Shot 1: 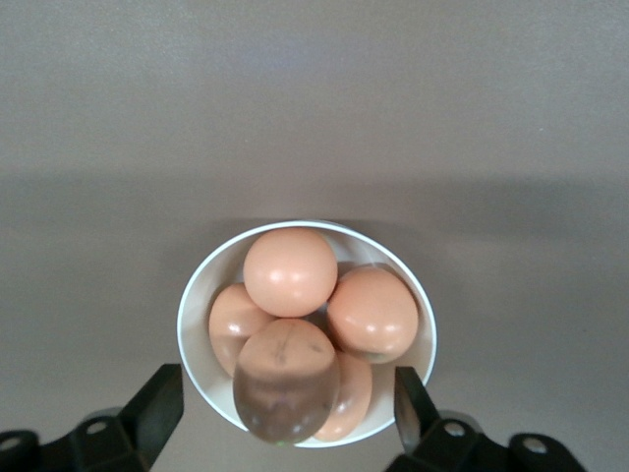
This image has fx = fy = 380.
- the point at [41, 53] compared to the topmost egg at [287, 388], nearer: the topmost egg at [287, 388]
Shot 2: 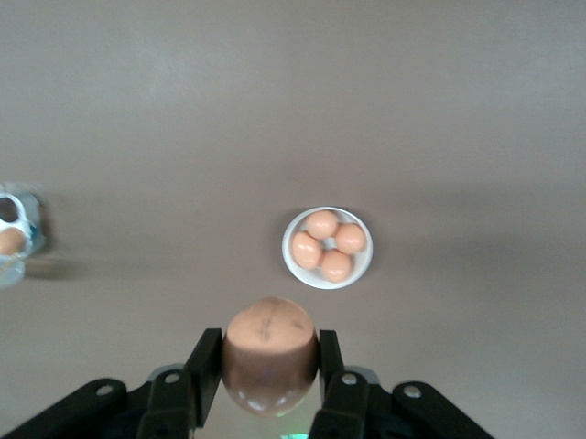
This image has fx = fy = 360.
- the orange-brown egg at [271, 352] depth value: 14 centimeters
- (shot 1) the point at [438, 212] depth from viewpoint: 20 centimeters
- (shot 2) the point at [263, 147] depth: 49 centimeters
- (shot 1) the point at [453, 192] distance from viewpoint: 19 centimeters
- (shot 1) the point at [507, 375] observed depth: 23 centimeters
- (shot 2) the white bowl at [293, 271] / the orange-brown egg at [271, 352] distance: 36 centimeters
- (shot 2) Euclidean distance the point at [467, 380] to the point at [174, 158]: 59 centimeters
